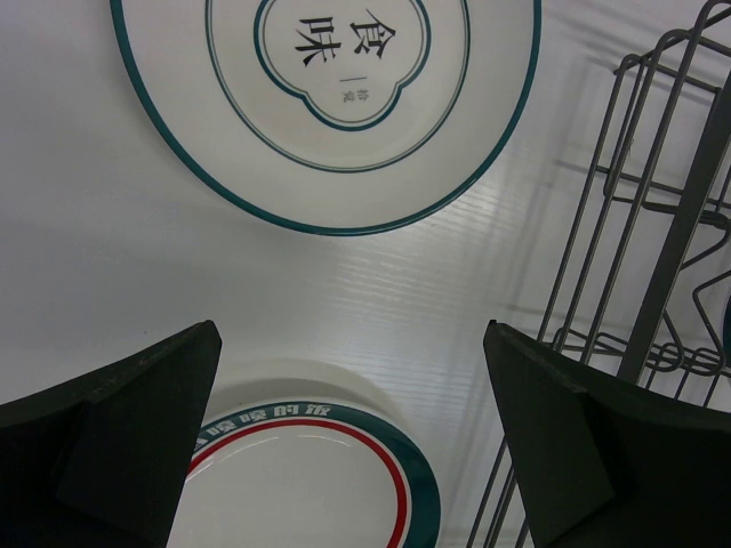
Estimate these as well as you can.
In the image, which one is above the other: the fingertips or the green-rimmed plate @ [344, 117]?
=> The green-rimmed plate @ [344, 117].
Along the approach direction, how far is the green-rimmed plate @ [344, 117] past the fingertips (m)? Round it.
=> 0.13 meters.
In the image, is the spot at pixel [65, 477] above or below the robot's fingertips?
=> Below.
